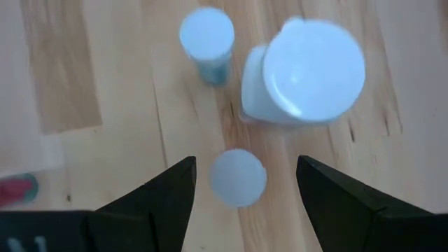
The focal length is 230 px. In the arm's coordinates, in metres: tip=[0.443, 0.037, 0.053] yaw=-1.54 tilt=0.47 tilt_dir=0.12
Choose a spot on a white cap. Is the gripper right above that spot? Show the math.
White cap: at (239, 178)
Going straight down, the gripper lands at: (250, 165)
Error right in the picture ≈ -0.005 m
Error up in the picture ≈ -0.006 m
Picture right, in the arm's axes = (cos(yaw), sin(yaw)) = (cos(-1.54), sin(-1.54)) = (0.031, -1.000)
Picture up, in the arm's axes = (-sin(yaw), cos(yaw)) = (1.000, 0.031)
Move = error right × picture right + error up × picture up = -0.005 × (0.031, -1.000) + (-0.006) × (1.000, 0.031) = (-0.006, 0.005) m
New position = tip + move = (0.443, 0.037) + (-0.006, 0.005) = (0.437, 0.042) m
Length of the move = √((-0.006)² + 0.005²) = 0.008 m
Lined up (within 0.02 m)? 0.008 < 0.02, so yes
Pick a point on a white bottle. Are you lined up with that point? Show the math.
White bottle: at (304, 76)
Going straight down, the gripper lands at: (250, 165)
Error right in the picture ≈ 0.019 m
Error up in the picture ≈ 0.034 m
Picture right, in the arm's axes = (cos(yaw), sin(yaw)) = (cos(-1.54), sin(-1.54)) = (0.031, -1.000)
Picture up, in the arm's axes = (-sin(yaw), cos(yaw)) = (1.000, 0.031)
Move = error right × picture right + error up × picture up = 0.019 × (0.031, -1.000) + 0.034 × (1.000, 0.031) = (0.035, -0.018) m
New position = tip + move = (0.443, 0.037) + (0.035, -0.018) = (0.478, 0.019) m
Length of the move = √(0.035² + (-0.018)²) = 0.039 m
Lined up (within 0.02 m)? 0.039 ≥ 0.02, so no
